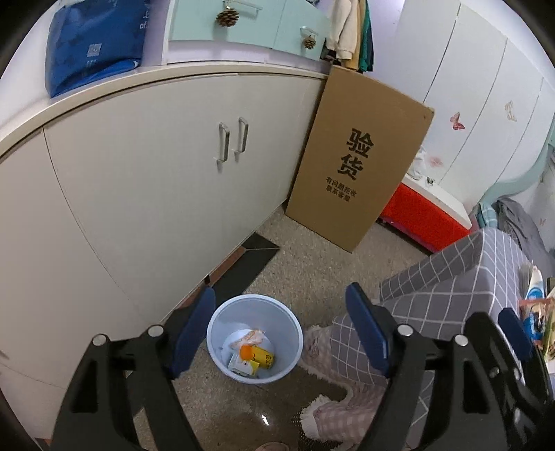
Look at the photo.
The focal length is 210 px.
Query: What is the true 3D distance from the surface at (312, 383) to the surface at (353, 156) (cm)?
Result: 91.8
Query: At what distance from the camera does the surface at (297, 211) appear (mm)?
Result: 1152
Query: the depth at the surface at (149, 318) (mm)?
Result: 536
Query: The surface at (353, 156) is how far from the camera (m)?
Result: 0.820
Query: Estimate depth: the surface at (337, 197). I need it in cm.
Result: 97.8
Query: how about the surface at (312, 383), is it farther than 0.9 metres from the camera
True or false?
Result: false
